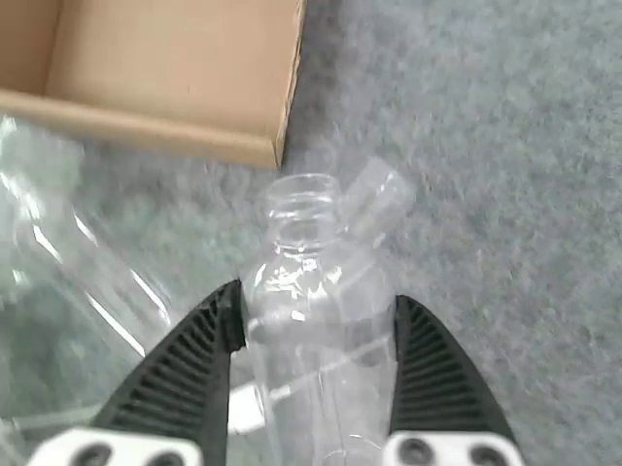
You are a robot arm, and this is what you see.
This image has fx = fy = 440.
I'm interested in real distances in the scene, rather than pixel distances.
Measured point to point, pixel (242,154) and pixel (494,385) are 19.9 cm apart.
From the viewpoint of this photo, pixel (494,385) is 25.9 cm away.
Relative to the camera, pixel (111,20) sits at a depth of 28.3 cm.
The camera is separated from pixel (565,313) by 26.1 cm.
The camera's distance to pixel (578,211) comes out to 26.6 cm.
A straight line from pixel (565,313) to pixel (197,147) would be 23.4 cm long.
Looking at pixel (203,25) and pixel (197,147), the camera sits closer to pixel (197,147).
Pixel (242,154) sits 24.7 cm from the camera.
